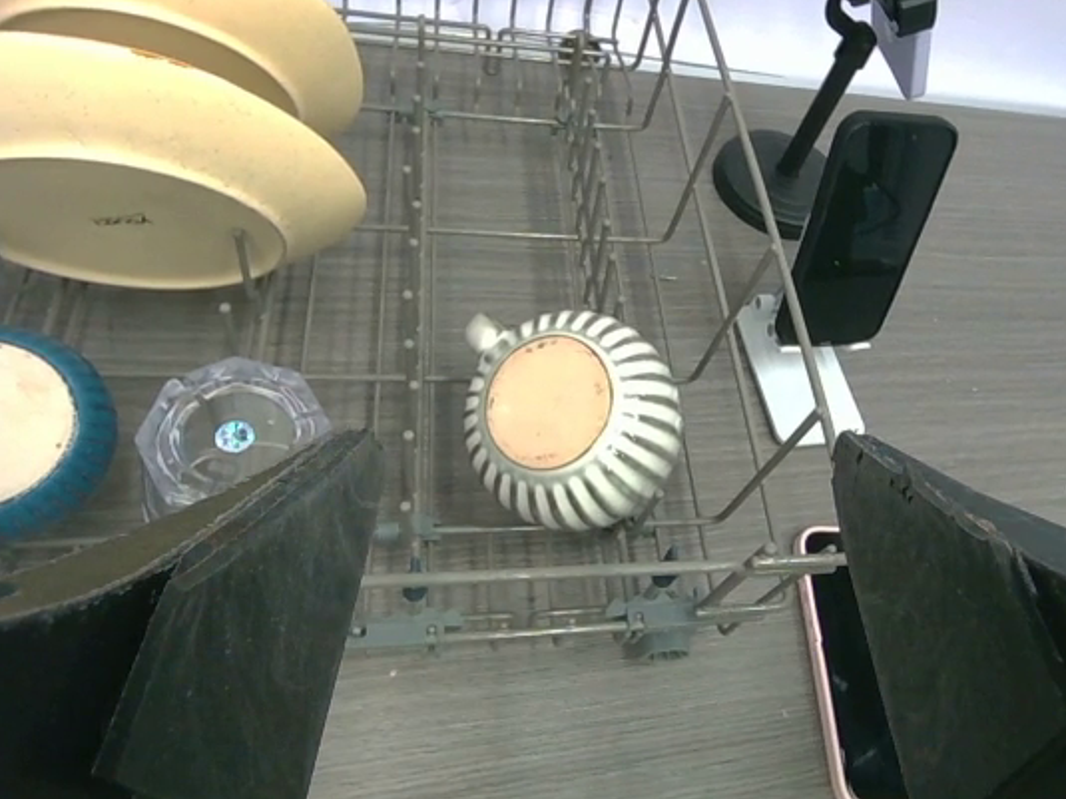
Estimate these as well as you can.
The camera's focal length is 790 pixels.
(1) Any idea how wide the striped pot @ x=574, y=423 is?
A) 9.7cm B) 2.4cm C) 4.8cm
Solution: A
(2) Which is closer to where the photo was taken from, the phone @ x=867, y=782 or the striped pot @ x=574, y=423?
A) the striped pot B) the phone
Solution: A
